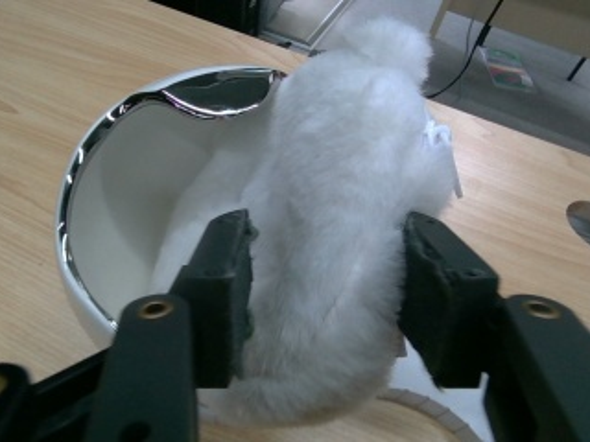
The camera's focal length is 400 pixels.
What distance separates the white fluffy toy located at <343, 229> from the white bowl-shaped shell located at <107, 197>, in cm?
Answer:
Roughly 12.5 centimetres
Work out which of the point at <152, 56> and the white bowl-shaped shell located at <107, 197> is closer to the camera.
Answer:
The white bowl-shaped shell located at <107, 197>
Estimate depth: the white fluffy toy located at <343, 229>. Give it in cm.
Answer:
Roughly 8.9 centimetres
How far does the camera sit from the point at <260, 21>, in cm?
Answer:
Roughly 144.2 centimetres
